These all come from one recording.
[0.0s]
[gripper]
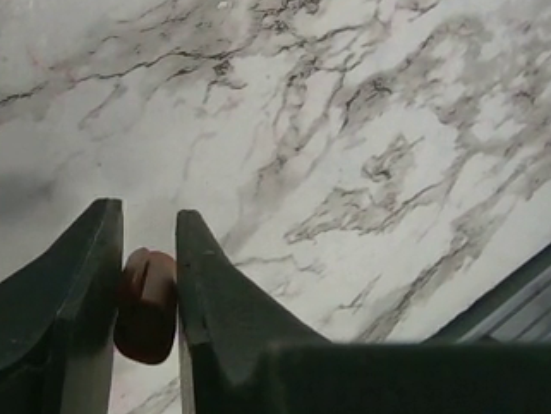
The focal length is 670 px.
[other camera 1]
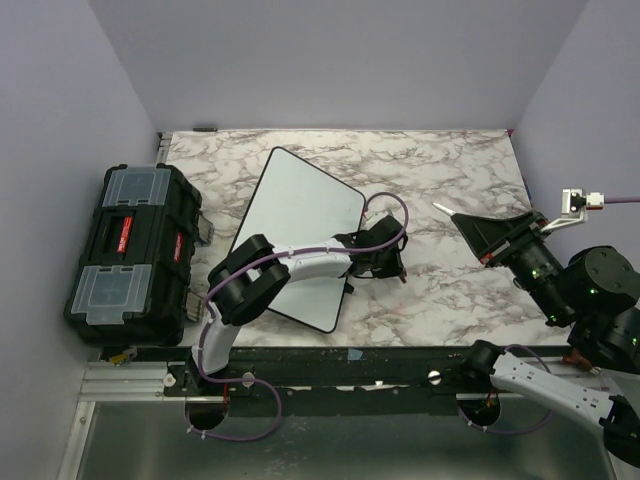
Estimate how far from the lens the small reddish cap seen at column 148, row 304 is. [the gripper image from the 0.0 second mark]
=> 13.0 cm
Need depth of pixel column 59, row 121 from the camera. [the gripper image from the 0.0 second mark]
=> 15.8 cm
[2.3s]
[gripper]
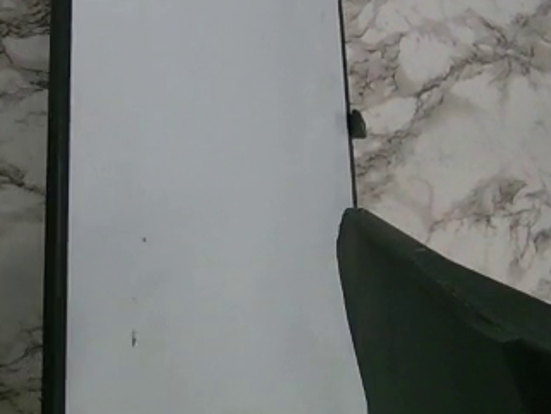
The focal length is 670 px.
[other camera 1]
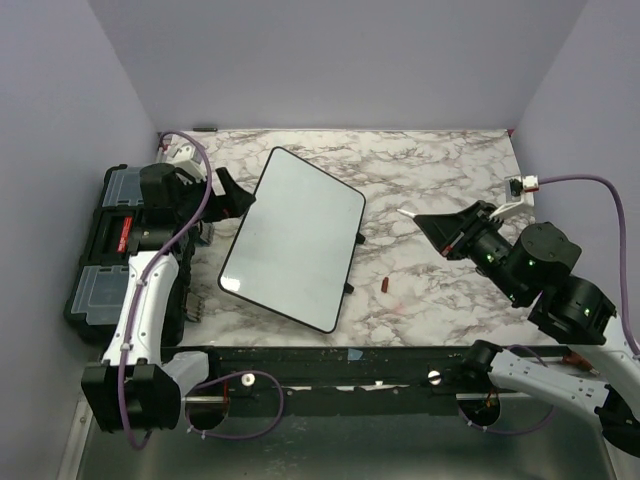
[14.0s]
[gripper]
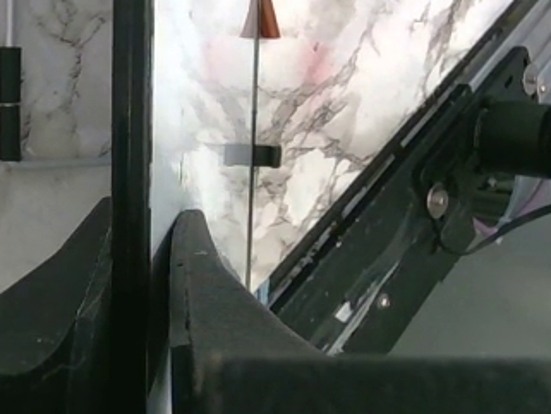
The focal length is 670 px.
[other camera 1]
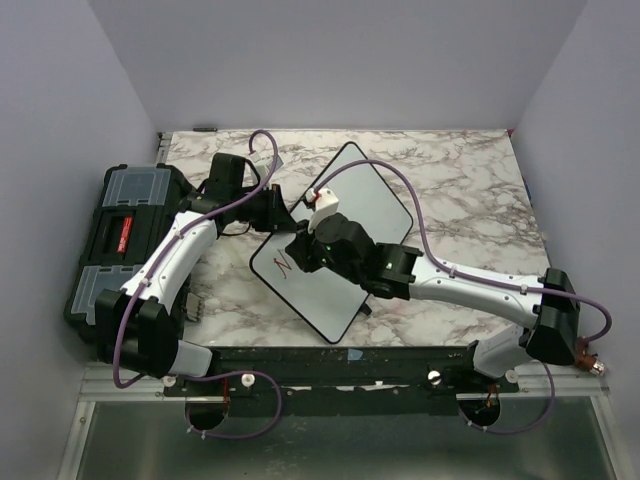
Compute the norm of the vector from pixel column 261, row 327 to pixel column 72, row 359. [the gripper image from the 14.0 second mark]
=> 2.4 cm
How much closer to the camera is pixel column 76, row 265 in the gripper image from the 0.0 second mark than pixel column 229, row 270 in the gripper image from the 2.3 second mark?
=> 19.2 cm
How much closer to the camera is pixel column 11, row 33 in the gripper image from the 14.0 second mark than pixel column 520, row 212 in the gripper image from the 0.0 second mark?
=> 8.9 cm
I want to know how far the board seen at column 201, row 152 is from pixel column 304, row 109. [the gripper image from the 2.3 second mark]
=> 13.2 cm
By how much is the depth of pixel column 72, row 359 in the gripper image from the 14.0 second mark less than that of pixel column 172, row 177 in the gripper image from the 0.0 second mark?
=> 11.7 cm
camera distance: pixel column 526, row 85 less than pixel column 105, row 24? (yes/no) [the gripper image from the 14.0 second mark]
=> no
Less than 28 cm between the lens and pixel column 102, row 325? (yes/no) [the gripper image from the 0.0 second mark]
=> yes
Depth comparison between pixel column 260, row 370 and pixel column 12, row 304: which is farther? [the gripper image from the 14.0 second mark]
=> pixel column 12, row 304
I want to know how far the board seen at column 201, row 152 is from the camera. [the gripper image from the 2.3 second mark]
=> 28.1 cm
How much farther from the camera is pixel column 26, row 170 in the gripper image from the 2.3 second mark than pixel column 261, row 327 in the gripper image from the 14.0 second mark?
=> 27.7 cm
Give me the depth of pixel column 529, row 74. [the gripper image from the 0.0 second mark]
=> 32.1 cm
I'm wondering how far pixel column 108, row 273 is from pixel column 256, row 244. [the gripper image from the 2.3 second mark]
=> 11.3 cm
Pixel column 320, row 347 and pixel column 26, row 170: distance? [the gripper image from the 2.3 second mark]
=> 19.1 cm
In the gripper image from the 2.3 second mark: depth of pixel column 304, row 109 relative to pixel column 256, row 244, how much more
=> 7.8 cm
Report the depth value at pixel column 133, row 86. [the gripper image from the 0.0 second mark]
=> 16.9 cm
